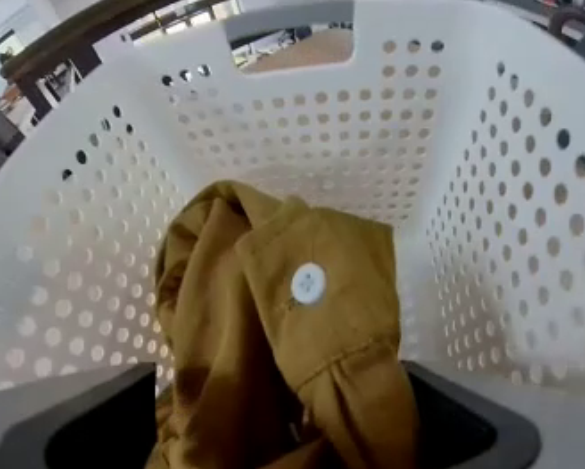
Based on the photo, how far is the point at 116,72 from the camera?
0.518 ft

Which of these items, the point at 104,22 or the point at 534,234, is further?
the point at 104,22

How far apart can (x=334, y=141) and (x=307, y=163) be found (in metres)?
0.033

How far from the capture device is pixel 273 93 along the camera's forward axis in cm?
18.1

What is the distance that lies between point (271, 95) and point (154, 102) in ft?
0.302

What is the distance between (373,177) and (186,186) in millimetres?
181

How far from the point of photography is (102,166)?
0.542 ft

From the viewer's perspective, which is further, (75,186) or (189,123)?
(189,123)

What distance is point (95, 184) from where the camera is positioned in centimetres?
16.1

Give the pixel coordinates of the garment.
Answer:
(286,393)

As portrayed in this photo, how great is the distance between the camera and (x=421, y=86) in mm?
167

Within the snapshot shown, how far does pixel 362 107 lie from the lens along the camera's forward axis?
18.7 centimetres

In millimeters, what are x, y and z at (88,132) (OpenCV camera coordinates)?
(-140, -71, 152)

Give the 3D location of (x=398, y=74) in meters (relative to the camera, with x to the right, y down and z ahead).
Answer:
(0.073, -0.110, 0.162)

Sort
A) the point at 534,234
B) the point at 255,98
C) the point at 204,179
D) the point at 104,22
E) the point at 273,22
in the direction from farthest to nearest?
the point at 104,22
the point at 204,179
the point at 255,98
the point at 273,22
the point at 534,234

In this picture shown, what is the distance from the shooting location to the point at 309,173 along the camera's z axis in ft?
0.808

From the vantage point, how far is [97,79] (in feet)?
0.490

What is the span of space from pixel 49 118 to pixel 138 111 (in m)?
0.071

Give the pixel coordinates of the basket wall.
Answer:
[532, 198]
